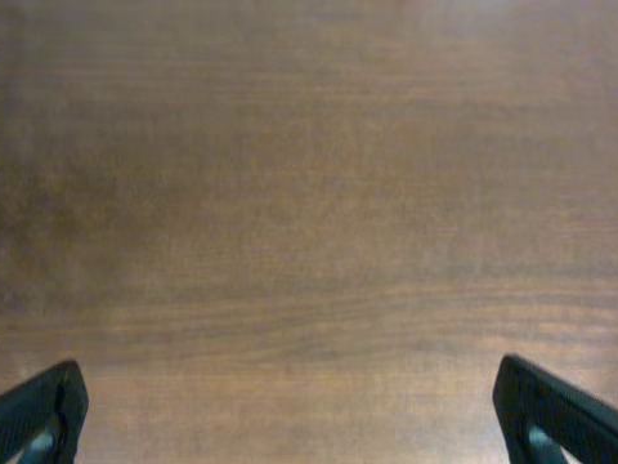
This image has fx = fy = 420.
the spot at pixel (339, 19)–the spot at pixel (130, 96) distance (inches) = 6.5
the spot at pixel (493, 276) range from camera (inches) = 10.4
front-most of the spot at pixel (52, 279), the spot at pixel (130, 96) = spot at pixel (52, 279)
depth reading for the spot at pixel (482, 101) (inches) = 12.0
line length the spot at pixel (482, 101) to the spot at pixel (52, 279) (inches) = 12.3
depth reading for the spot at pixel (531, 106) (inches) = 12.1
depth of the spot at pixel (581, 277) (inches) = 10.5
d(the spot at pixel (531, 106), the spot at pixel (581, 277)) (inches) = 5.0
